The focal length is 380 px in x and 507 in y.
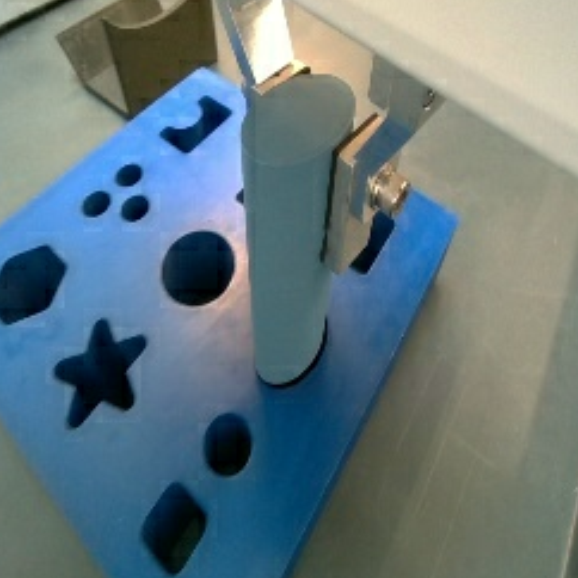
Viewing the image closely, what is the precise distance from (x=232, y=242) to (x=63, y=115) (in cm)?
26.6

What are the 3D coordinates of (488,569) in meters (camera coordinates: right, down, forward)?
(0.104, 0.109, 0.192)

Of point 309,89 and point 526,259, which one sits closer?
point 309,89

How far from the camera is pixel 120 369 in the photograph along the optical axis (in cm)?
20.6

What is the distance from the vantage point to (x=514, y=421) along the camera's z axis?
229 millimetres

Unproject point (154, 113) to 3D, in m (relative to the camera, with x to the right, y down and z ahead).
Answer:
(-0.105, -0.102, 0.289)

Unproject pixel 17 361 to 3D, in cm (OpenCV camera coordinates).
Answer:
(-13.9, 2.8, 18.9)

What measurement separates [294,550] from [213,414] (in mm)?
58

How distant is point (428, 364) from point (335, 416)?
99 millimetres

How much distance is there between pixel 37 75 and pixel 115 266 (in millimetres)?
307

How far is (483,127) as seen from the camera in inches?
14.50

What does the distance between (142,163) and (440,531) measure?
255 mm

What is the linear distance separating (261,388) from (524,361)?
0.183 metres

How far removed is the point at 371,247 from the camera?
26.1 centimetres

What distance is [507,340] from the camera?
0.256m

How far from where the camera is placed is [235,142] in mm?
273

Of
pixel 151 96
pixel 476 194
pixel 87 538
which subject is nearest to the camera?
pixel 87 538

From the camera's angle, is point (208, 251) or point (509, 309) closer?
point (208, 251)

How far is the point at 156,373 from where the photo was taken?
18.7cm

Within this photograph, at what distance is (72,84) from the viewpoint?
39.9 cm

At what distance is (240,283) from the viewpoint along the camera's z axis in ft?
0.701

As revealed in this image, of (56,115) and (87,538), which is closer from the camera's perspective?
(87,538)

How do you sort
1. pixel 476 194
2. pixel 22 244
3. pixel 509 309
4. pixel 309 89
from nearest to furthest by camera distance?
pixel 309 89 < pixel 22 244 < pixel 509 309 < pixel 476 194
